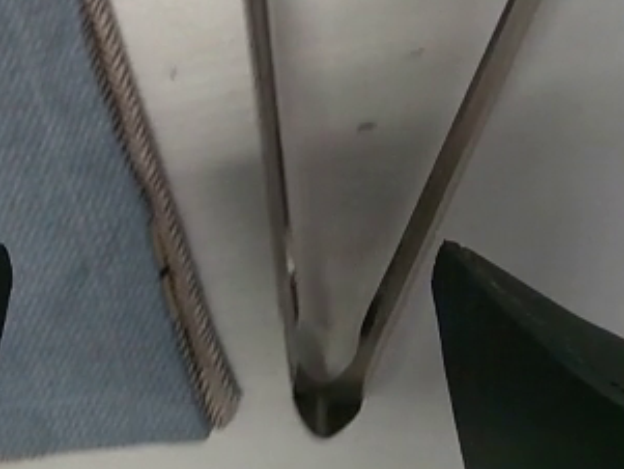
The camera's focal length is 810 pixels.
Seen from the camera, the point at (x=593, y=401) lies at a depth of 87 millimetres.
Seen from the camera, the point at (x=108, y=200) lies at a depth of 218 millimetres.
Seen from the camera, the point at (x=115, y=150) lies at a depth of 212 millimetres.
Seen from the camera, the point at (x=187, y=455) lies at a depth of 251 millimetres.
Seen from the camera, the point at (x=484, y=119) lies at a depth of 205 millimetres.
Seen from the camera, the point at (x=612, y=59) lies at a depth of 197 millimetres.
